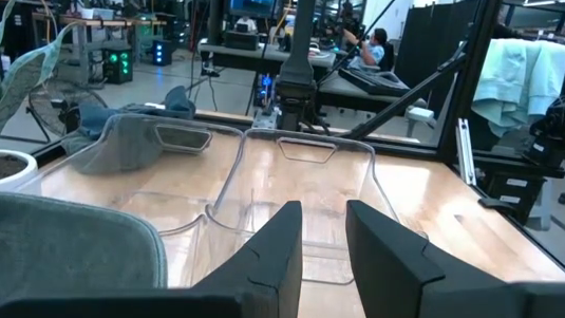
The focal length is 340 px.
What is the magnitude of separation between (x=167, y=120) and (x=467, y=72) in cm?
59.4

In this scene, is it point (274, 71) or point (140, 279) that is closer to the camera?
point (140, 279)

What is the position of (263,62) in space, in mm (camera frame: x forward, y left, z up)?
(1145, 64, 323)

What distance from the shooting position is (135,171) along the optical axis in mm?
527

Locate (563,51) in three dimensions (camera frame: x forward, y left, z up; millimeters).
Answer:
(1074, -908, 348)

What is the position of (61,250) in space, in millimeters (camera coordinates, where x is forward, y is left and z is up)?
(209, 134, -56)

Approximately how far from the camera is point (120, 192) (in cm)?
46.8

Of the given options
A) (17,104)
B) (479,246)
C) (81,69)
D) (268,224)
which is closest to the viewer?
(268,224)

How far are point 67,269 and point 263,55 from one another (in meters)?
1.04

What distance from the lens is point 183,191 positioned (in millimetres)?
493

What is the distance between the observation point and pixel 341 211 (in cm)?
49.5

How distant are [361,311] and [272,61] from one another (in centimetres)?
94.8

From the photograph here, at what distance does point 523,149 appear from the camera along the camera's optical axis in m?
0.83

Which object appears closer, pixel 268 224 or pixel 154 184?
pixel 268 224

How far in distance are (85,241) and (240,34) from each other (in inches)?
42.08

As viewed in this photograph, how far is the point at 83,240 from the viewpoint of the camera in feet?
0.68

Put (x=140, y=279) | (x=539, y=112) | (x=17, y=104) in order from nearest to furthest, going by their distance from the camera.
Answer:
(x=140, y=279)
(x=17, y=104)
(x=539, y=112)

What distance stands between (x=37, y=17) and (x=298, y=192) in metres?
4.62

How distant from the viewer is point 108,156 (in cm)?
46.8

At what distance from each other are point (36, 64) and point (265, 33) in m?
1.13

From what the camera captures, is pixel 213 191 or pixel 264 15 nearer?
pixel 213 191

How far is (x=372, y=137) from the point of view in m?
0.81

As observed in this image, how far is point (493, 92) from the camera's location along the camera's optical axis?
3.651ft
